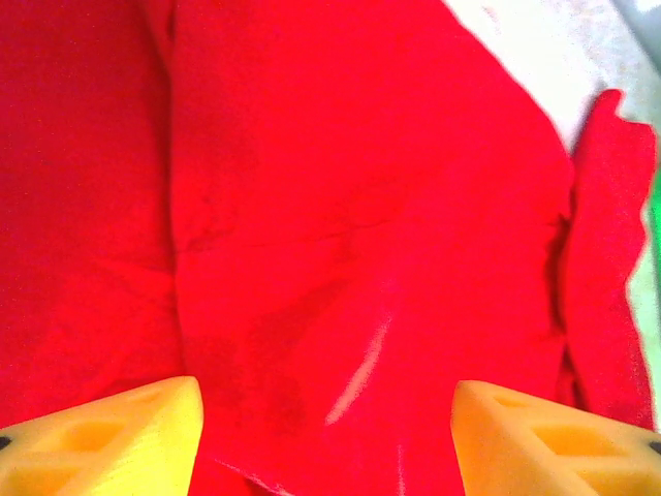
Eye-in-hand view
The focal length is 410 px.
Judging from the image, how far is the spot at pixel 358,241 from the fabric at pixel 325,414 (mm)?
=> 79 millimeters
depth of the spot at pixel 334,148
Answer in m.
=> 0.186 meters
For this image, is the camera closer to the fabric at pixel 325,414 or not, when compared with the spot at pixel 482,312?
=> yes
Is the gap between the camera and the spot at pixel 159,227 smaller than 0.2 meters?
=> yes
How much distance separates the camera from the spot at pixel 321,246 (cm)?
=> 18.3 centimeters
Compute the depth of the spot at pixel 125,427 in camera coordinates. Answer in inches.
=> 2.7 inches
